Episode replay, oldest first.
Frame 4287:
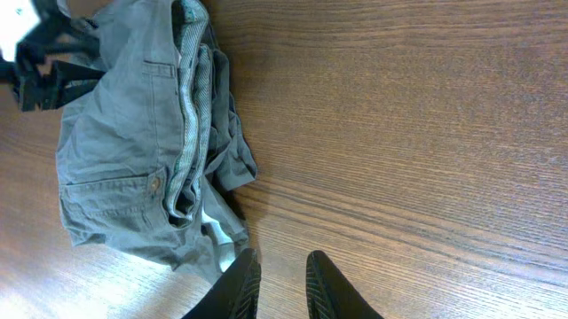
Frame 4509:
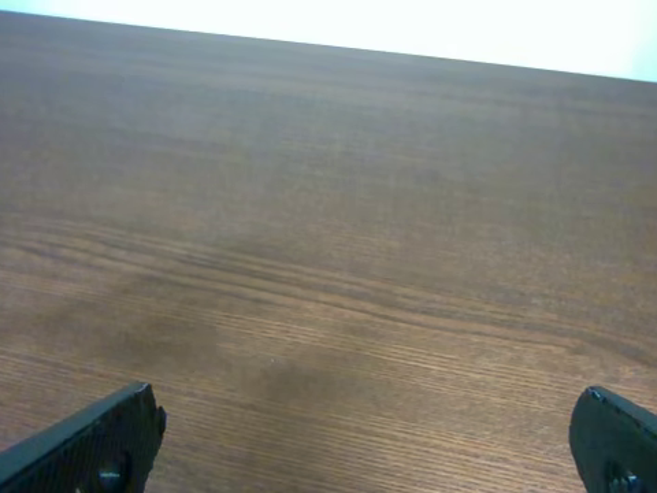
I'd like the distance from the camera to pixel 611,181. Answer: 37.0 cm
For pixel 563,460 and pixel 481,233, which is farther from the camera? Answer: pixel 481,233
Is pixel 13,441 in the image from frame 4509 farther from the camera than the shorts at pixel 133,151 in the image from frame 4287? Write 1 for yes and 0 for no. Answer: 0
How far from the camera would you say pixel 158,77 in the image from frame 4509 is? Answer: 51.5 cm
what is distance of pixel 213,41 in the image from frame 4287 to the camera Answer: 31.0 cm
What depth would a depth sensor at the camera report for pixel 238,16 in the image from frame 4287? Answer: 31.1 cm
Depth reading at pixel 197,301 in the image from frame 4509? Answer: 28.7 cm
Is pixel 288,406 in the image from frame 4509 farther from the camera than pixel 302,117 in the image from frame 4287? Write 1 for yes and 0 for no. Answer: 0
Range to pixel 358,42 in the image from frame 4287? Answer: 25.7 cm
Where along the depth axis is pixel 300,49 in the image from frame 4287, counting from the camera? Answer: 28.1 cm
